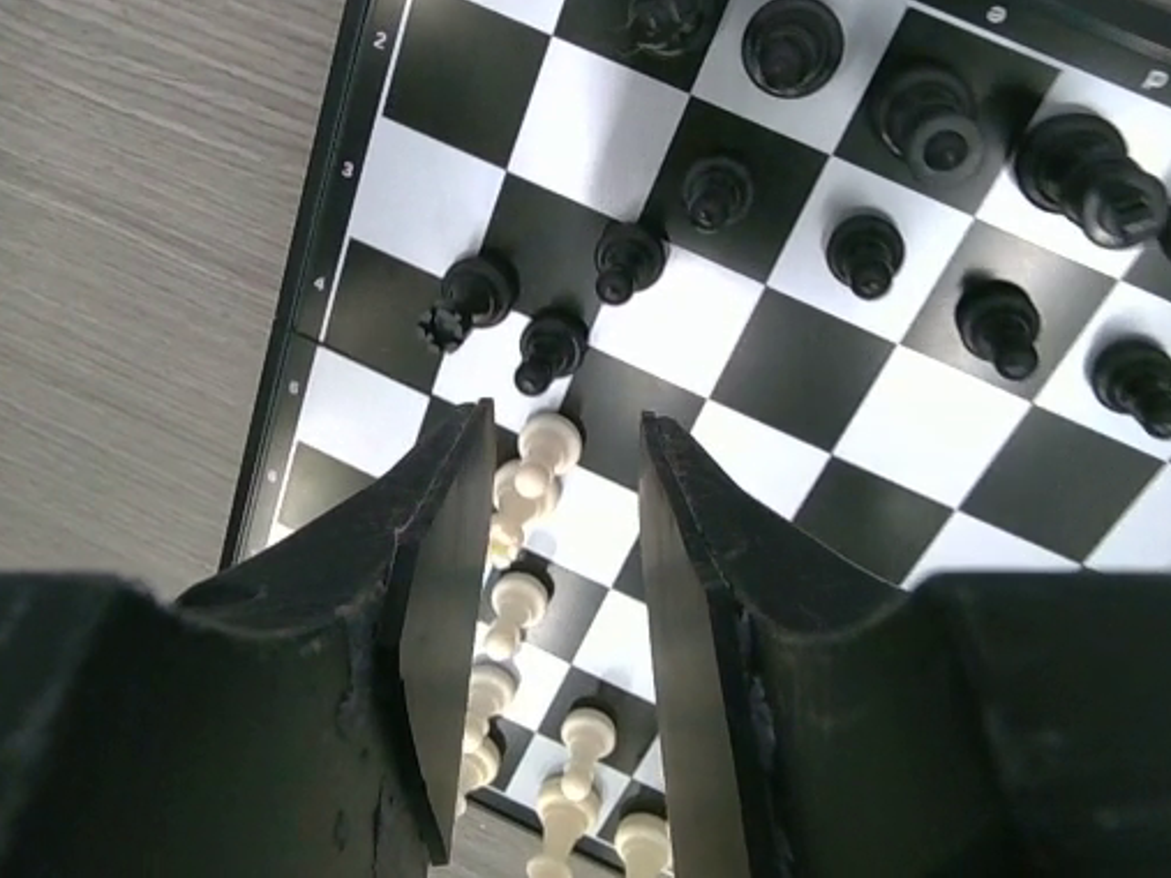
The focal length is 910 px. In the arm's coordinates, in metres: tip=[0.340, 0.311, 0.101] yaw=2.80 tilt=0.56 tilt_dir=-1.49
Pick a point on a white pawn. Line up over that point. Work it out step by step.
White pawn: at (553, 444)
Where the gripper would land: (638, 303)
Error right in the picture ≈ -0.019 m
Error up in the picture ≈ -0.036 m
Picture right, in the arm's axes = (cos(yaw), sin(yaw)) = (cos(2.80), sin(2.80)) = (-0.942, 0.335)
Picture up, in the arm's axes = (-sin(yaw), cos(yaw)) = (-0.335, -0.942)
Move = error right × picture right + error up × picture up = -0.019 × (-0.942, 0.335) + (-0.036) × (-0.335, -0.942) = (0.030, 0.028) m
Goal = tip + move = (0.340, 0.311) + (0.030, 0.028) = (0.370, 0.339) m
Distance to move = √(0.030² + 0.028²) = 0.041 m
Lined up to begin with (within 0.02 m)? 0.041 ≥ 0.02, so no
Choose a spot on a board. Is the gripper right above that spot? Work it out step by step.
Board: at (500, 121)
Where the gripper would land: (638, 303)
Error right in the picture ≈ -0.032 m
Error up in the picture ≈ 0.040 m
Picture right, in the arm's axes = (cos(yaw), sin(yaw)) = (cos(2.80), sin(2.80)) = (-0.942, 0.335)
Picture up, in the arm's axes = (-sin(yaw), cos(yaw)) = (-0.335, -0.942)
Move = error right × picture right + error up × picture up = -0.032 × (-0.942, 0.335) + 0.040 × (-0.335, -0.942) = (0.017, -0.048) m
Goal = tip + move = (0.340, 0.311) + (0.017, -0.048) = (0.357, 0.263) m
Distance to move = √(0.017² + (-0.048)²) = 0.051 m
Lined up (within 0.02 m)? 0.051 ≥ 0.02, so no
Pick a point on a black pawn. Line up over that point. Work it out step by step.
Black pawn: at (1132, 375)
Where the gripper would land: (638, 303)
Error right in the picture ≈ 0.102 m
Error up in the picture ≈ -0.004 m
Picture right, in the arm's axes = (cos(yaw), sin(yaw)) = (cos(2.80), sin(2.80)) = (-0.942, 0.335)
Picture up, in the arm's axes = (-sin(yaw), cos(yaw)) = (-0.335, -0.942)
Move = error right × picture right + error up × picture up = 0.102 × (-0.942, 0.335) + (-0.004) × (-0.335, -0.942) = (-0.095, 0.038) m
Goal = tip + move = (0.340, 0.311) + (-0.095, 0.038) = (0.245, 0.349) m
Distance to move = √((-0.095)² + 0.038²) = 0.102 m
Lined up to begin with (within 0.02 m)? 0.102 ≥ 0.02, so no
